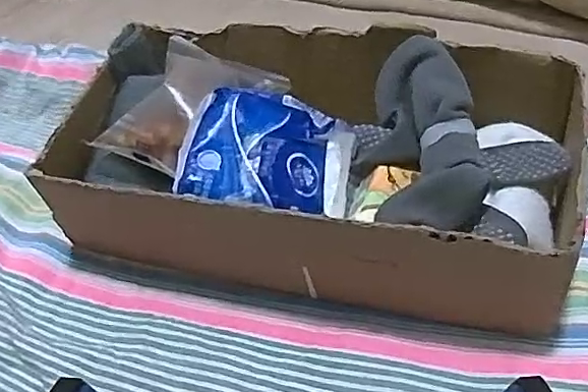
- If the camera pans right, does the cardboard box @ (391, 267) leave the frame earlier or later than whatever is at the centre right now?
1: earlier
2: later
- 2
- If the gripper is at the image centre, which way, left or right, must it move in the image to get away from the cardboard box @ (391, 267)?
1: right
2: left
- 2
